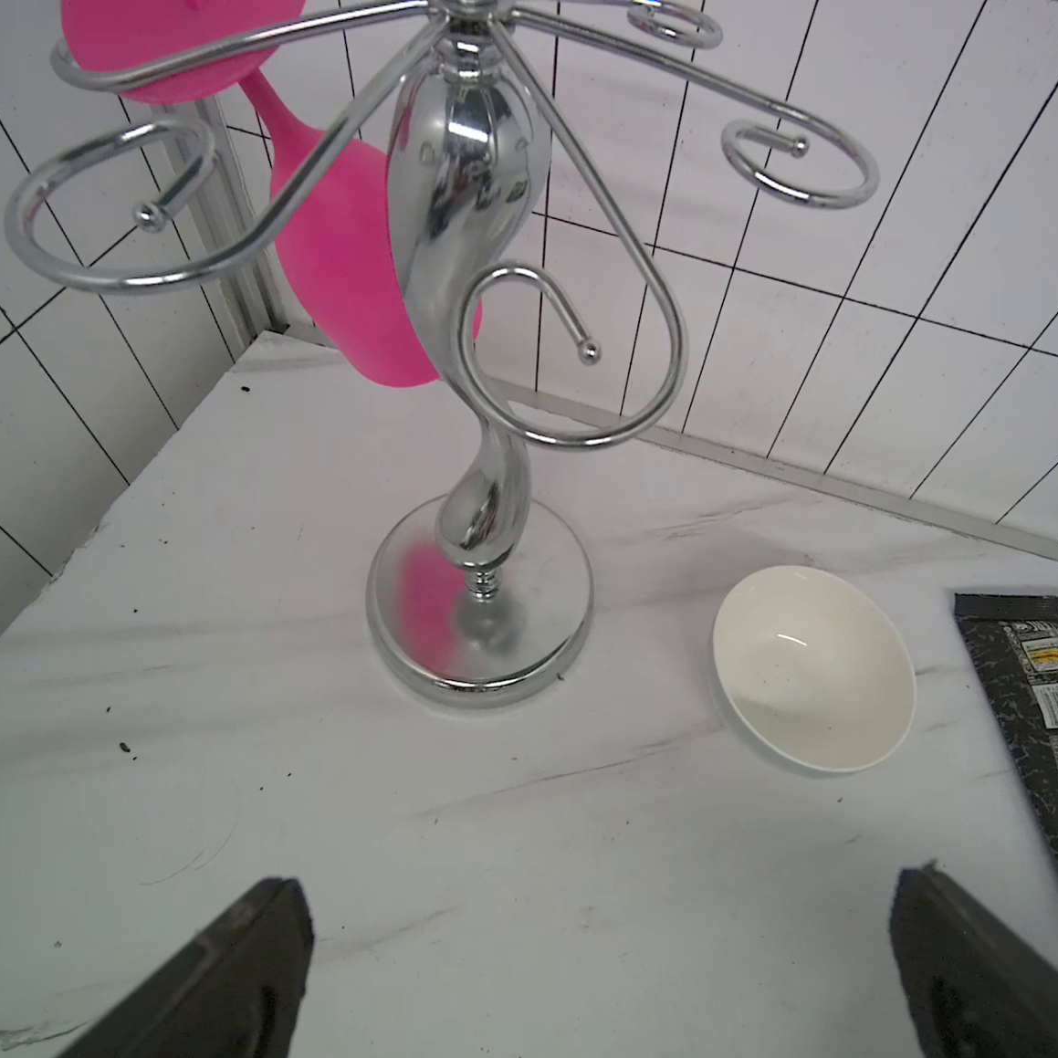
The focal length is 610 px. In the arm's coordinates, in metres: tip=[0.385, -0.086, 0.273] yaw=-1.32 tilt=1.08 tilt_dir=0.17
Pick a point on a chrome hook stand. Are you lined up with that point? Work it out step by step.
Chrome hook stand: at (482, 570)
Spot straight below the gripper: (506, 969)
Gap right in the picture ≈ -0.029 m
Gap up in the picture ≈ 0.183 m
Picture right, in the arm's axes = (cos(yaw), sin(yaw)) = (cos(-1.32), sin(-1.32)) = (0.248, -0.969)
Picture up, in the arm's axes = (-sin(yaw), cos(yaw)) = (0.969, 0.248)
Move = gap right × picture right + gap up × picture up = -0.029 × (0.248, -0.969) + 0.183 × (0.969, 0.248) = (0.170, 0.073) m
New position = tip + move = (0.385, -0.086) + (0.170, 0.073) = (0.555, -0.013) m
Length of the move = √(0.170² + 0.073²) = 0.185 m
Lined up (within 0.02 m)? 0.185 ≥ 0.02, so no
